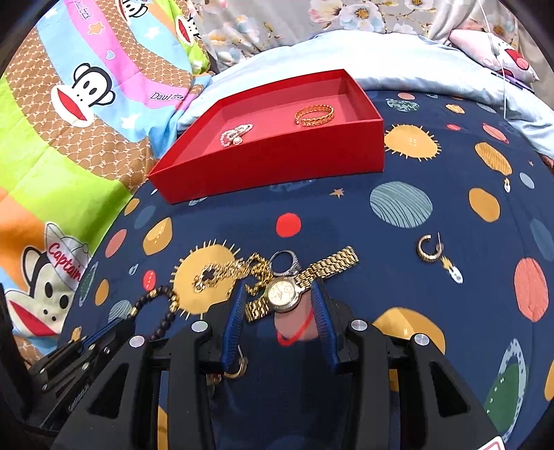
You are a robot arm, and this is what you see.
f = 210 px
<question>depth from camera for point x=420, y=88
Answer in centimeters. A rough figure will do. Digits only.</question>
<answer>25</answer>
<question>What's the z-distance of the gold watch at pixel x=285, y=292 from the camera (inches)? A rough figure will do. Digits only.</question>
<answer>5</answer>
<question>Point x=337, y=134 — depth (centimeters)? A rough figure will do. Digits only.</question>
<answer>14</answer>
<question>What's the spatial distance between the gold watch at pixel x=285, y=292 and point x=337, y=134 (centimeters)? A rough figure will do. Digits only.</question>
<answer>12</answer>
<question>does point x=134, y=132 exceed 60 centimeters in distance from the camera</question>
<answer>No.</answer>
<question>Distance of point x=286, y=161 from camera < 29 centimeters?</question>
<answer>Yes.</answer>
